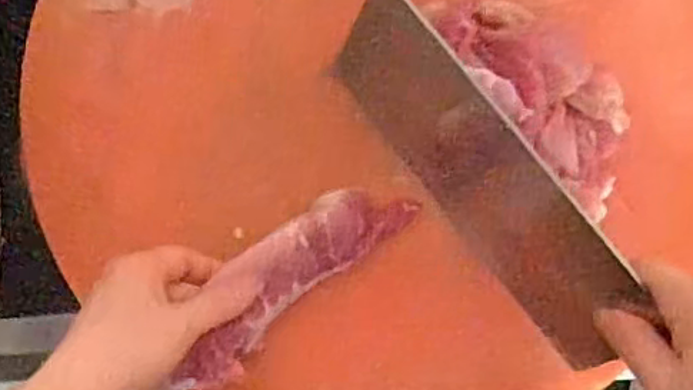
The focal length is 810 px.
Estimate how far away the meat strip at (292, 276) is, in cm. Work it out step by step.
Endpoints: (176, 389), (395, 200)
Physical span ≈ 16.5 cm
Span in the image = √((395 − 176)² + (389 − 200)²) = 289 px
Distance = focal length × physical span ÷ span in the image = 810 × 16.5 ÷ 289 = 46.2 cm
